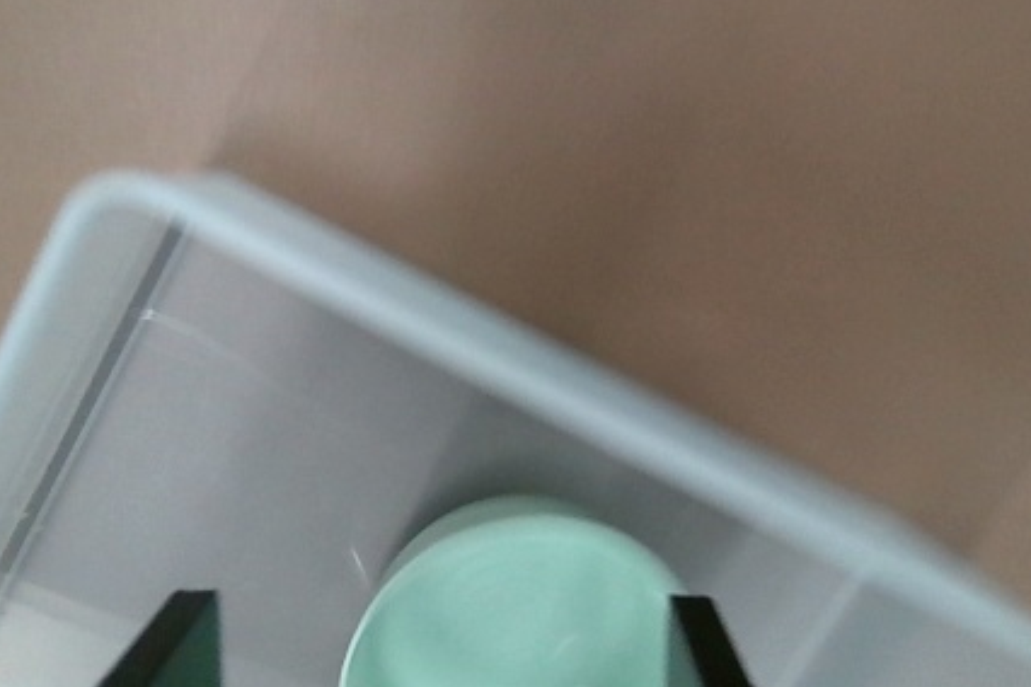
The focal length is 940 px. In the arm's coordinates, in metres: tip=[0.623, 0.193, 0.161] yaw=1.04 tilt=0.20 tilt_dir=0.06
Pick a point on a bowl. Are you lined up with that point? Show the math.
Bowl: at (509, 661)
Going straight down, the gripper lands at: (421, 350)
Gap right in the image ≈ 0.027 m
Gap up in the image ≈ -0.113 m
Image right, in the arm's axes = (cos(yaw), sin(yaw)) = (cos(1.04), sin(1.04)) = (0.506, 0.862)
Image up, in the arm's axes = (-sin(yaw), cos(yaw)) = (-0.862, 0.506)
Move = gap right × image right + gap up × image up = 0.027 × (0.506, 0.862) + (-0.113) × (-0.862, 0.506) = (0.111, -0.034) m
Target = tip + move = (0.623, 0.193) + (0.111, -0.034) = (0.734, 0.159) m
Length of the move = √(0.111² + (-0.034)²) = 0.116 m
Lined up (within 0.02 m)? 0.116 ≥ 0.02, so no
